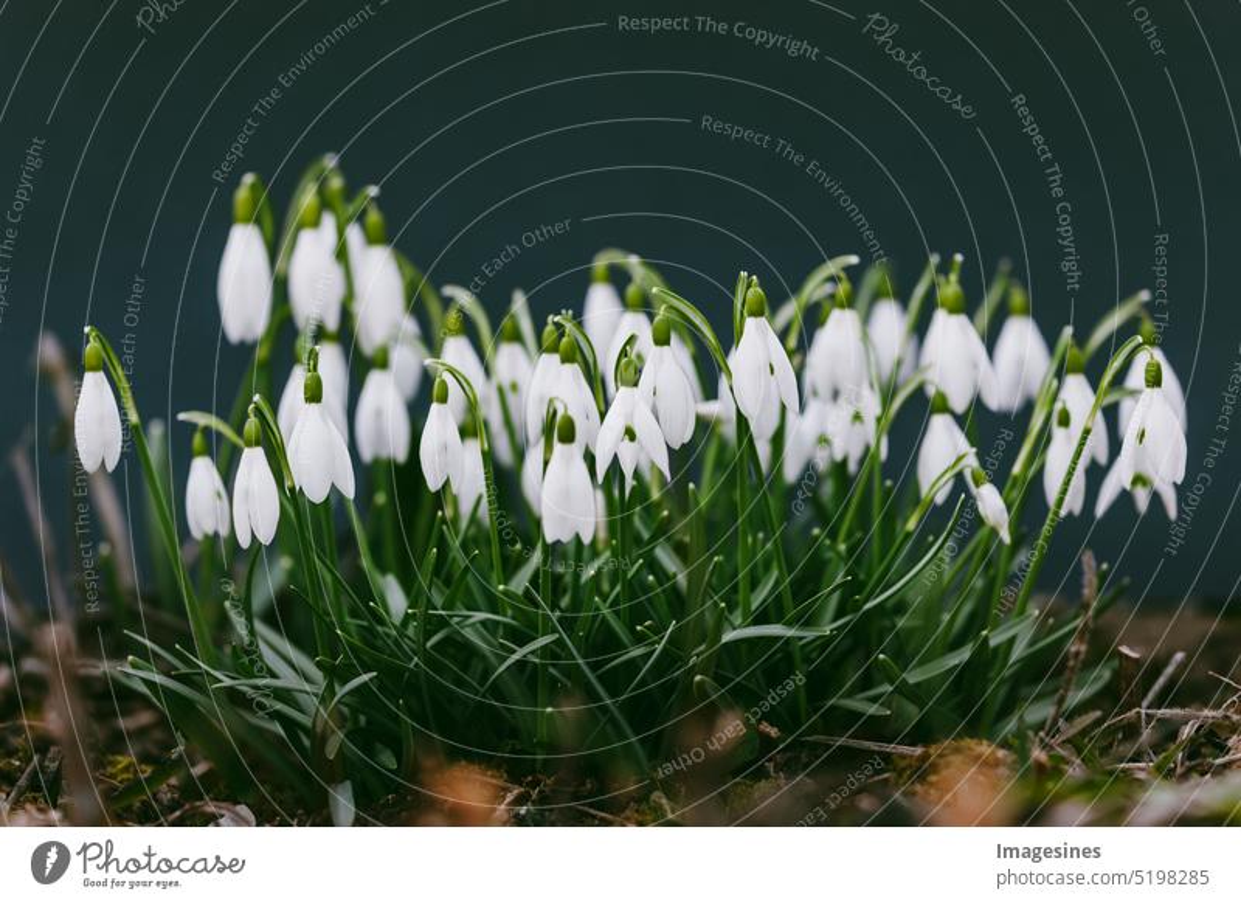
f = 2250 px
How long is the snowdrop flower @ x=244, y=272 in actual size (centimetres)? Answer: around 2.8 cm
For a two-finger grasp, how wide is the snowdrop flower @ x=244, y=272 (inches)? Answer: Probably around 0.3 in.
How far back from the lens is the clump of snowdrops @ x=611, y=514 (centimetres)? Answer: Approximately 38.4 cm.
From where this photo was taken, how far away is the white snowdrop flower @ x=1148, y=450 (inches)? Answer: Somewhere near 14.6 in.
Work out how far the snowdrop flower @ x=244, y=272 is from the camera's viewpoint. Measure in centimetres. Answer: It's about 38.3 cm away.
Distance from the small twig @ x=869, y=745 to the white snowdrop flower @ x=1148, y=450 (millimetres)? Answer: That's roughly 67 mm.
